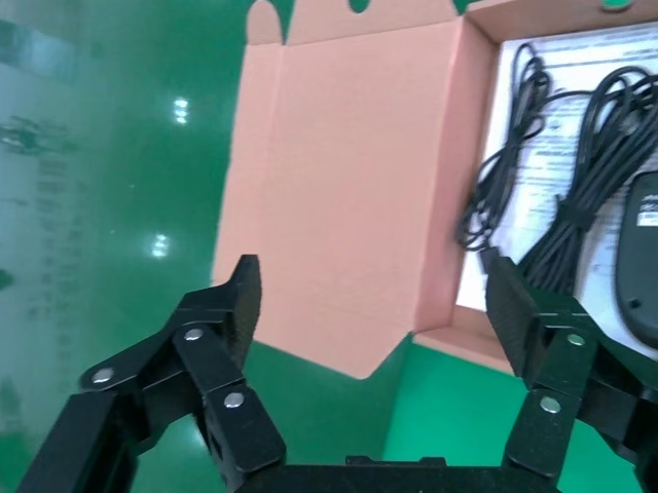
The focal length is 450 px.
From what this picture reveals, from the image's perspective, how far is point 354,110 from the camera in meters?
0.364

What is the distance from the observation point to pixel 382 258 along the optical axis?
342 mm

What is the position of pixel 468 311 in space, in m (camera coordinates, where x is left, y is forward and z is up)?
(-0.107, 0.338, -0.050)

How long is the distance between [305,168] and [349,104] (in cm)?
6.7

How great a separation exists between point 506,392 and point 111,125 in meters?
0.704

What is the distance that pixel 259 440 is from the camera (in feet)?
0.264

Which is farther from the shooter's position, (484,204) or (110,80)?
(110,80)

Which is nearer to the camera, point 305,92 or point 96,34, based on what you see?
point 305,92

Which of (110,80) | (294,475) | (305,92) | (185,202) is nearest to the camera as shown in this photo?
(294,475)

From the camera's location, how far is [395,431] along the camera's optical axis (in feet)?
1.239

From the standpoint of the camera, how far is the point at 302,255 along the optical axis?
0.395 metres

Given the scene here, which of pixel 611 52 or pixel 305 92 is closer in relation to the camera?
pixel 611 52

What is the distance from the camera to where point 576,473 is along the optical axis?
282 millimetres

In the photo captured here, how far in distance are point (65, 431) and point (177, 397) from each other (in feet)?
0.090

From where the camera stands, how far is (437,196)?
318 millimetres

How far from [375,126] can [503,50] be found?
0.107 metres

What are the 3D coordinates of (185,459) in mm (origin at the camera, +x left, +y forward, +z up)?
(189, 594, -283)

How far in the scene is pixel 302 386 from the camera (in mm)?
450

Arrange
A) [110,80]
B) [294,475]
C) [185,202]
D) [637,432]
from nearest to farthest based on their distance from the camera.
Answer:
[294,475]
[637,432]
[185,202]
[110,80]

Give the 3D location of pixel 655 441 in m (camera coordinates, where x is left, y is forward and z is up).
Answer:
(-0.072, 0.094, -0.043)

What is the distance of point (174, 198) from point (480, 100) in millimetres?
426

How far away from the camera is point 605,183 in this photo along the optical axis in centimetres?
26.2

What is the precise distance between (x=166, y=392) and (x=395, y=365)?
29.4 cm
